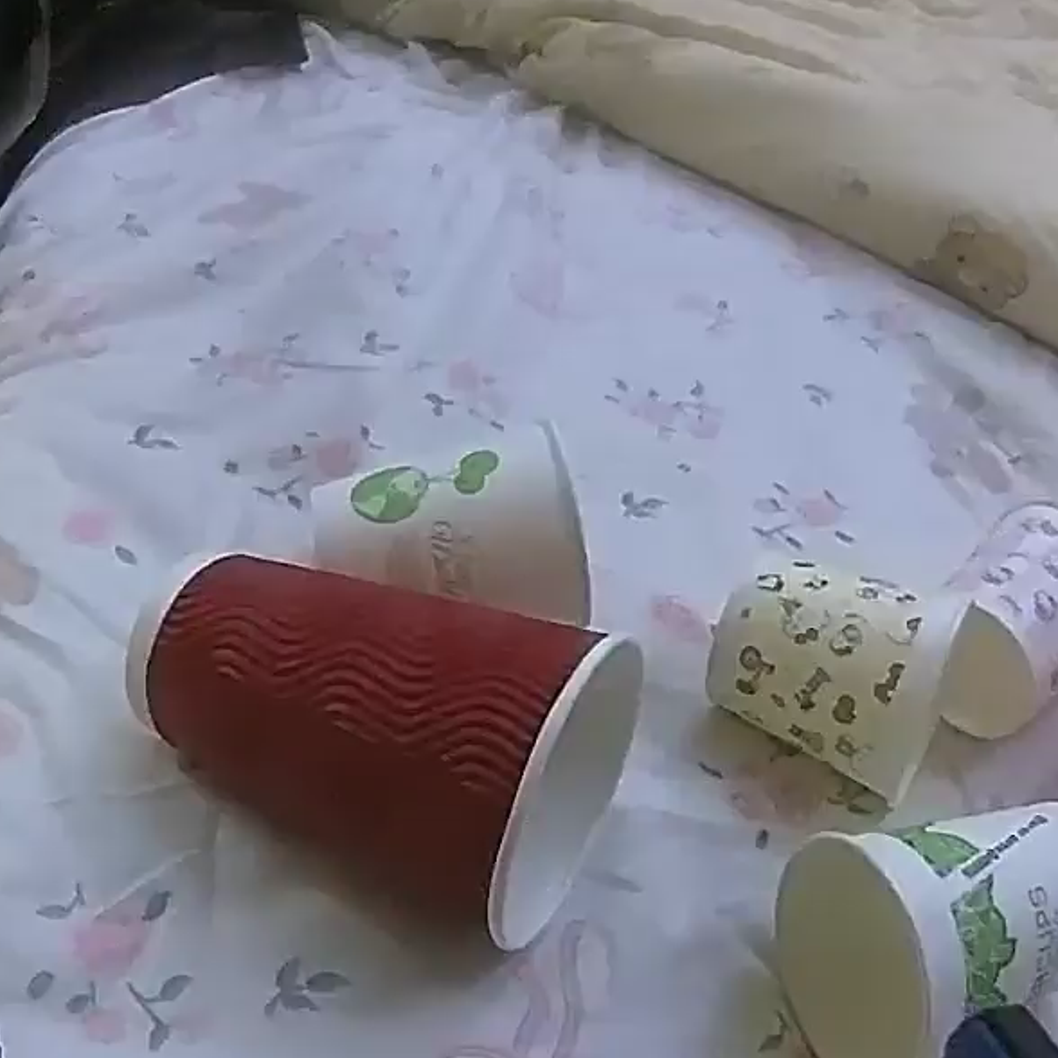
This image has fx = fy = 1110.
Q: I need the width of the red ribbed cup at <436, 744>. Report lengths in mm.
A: Approx. 70 mm.
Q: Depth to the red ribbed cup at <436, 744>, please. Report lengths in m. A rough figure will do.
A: Approx. 0.25 m.
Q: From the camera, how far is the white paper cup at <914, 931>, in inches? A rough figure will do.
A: Approx. 9 in.
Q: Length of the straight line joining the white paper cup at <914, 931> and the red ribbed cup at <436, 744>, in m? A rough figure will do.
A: Approx. 0.12 m.
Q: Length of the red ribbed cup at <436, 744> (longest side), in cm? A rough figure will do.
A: Approx. 14 cm.
